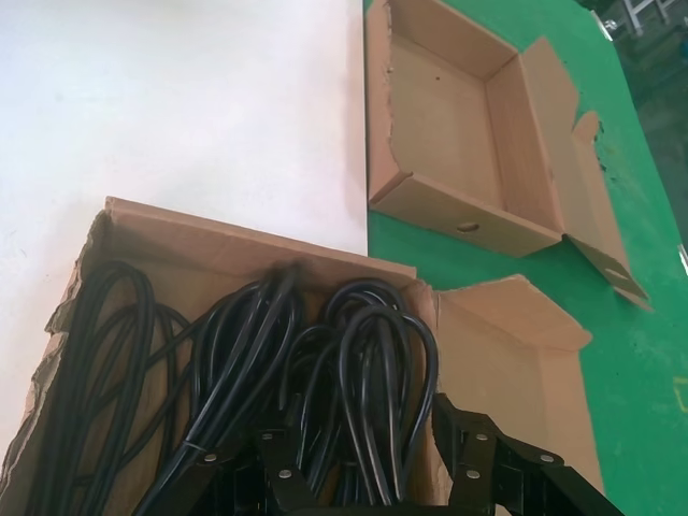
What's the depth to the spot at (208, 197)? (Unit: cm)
26.8
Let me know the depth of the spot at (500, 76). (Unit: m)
0.484
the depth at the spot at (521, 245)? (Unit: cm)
38.2
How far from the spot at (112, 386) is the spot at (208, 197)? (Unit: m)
0.124
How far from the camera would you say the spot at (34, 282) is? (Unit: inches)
8.1
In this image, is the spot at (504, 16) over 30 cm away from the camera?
Yes.
